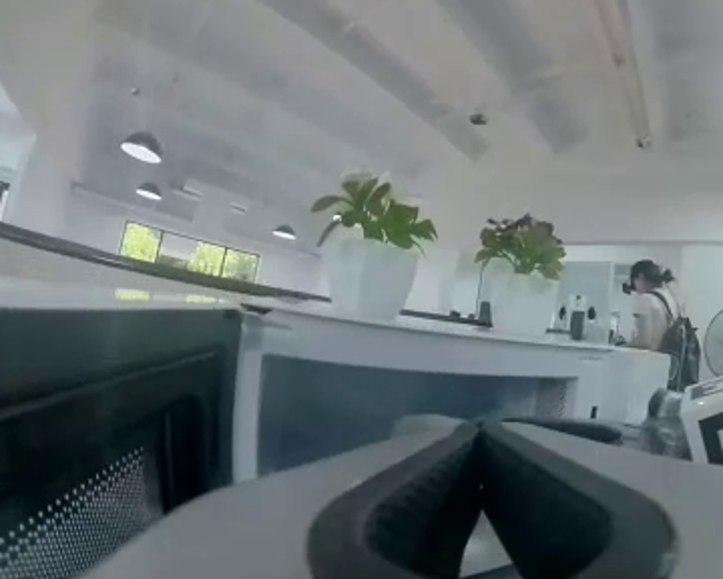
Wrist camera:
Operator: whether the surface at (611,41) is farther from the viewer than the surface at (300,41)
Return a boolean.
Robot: false
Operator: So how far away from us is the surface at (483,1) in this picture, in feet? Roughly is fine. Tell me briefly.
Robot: It's 6 feet away.
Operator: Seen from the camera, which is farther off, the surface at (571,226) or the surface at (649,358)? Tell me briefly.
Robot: the surface at (571,226)
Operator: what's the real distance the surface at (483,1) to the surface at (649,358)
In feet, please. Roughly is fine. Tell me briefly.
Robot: Roughly 10 feet.
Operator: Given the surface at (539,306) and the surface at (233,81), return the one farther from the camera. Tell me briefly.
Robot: The surface at (233,81) sits farther back.
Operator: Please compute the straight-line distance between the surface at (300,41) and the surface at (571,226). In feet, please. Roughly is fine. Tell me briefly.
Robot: My estimate is 13 feet.
